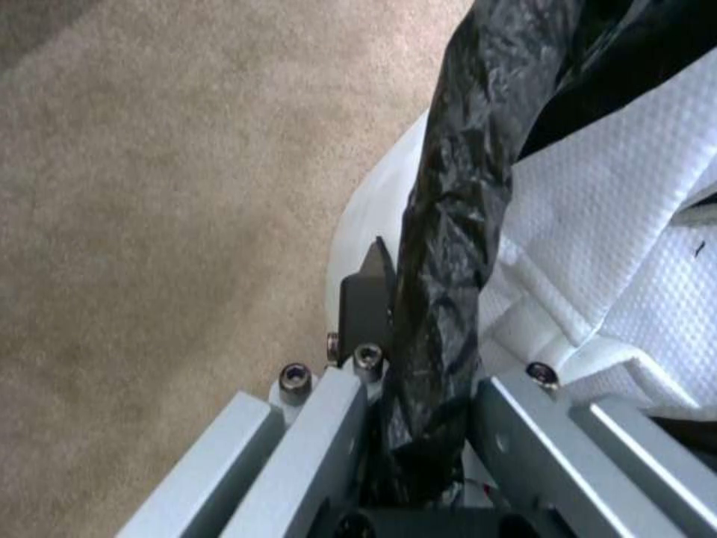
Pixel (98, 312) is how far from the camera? approximately 39.3 centimetres
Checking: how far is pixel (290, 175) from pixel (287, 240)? approximately 7.8 centimetres
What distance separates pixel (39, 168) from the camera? approximately 41.5 centimetres
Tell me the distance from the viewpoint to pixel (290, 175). approximately 52.9 centimetres
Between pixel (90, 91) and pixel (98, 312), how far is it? approximately 22.5 centimetres
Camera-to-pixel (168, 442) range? approximately 38.1 centimetres
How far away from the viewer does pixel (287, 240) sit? approximately 49.7 centimetres
